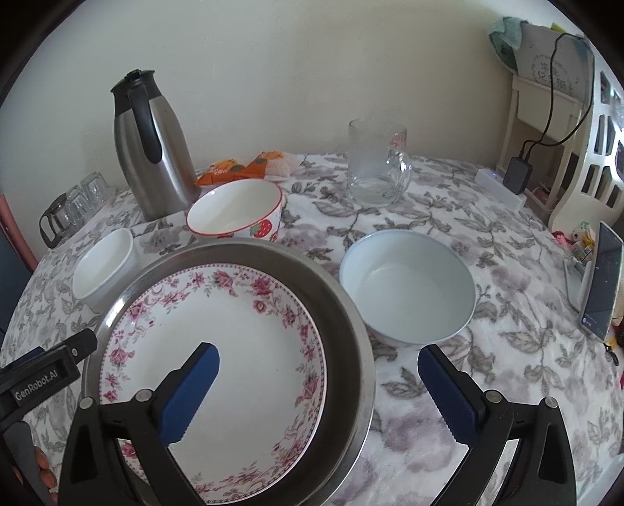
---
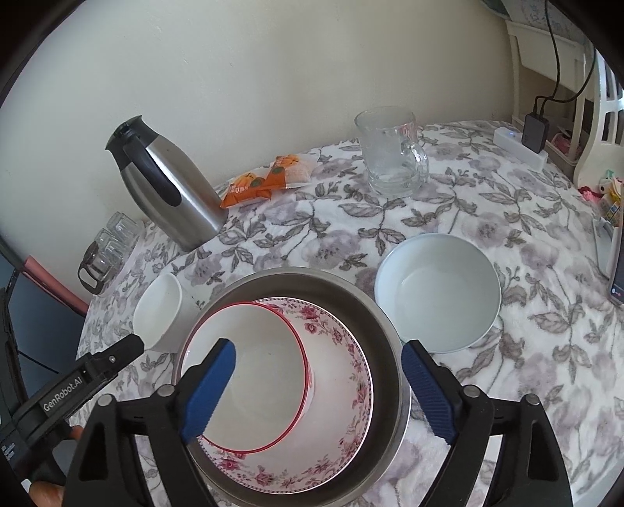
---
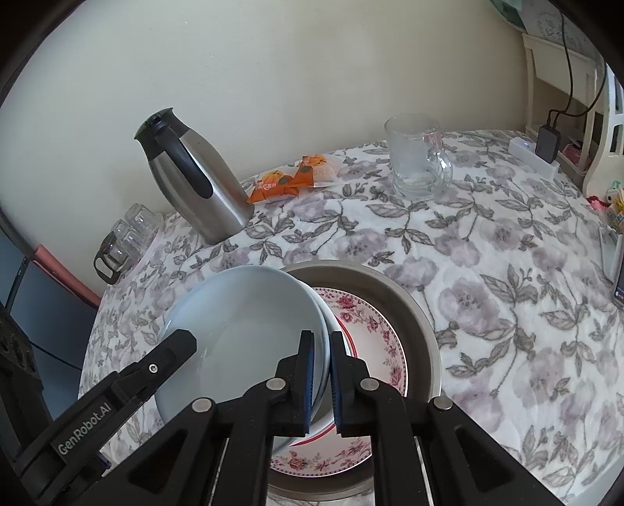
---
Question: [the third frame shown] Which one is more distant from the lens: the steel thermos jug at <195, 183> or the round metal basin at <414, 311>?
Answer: steel thermos jug

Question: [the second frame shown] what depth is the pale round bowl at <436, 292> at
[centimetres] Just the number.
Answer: 21.1

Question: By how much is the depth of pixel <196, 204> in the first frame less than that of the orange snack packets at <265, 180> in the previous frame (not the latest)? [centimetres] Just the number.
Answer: 12.9

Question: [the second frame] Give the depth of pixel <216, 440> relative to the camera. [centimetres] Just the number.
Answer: 13.5

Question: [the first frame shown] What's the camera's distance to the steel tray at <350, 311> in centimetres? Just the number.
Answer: 15.3

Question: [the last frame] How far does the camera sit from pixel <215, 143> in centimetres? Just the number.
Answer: 47.7

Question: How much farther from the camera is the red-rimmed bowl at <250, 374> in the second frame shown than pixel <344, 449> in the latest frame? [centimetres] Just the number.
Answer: 5.4

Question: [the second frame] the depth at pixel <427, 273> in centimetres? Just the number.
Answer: 21.8

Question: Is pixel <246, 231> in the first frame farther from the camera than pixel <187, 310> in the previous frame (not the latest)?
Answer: No

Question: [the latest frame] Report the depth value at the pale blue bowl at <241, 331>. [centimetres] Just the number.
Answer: 15.5

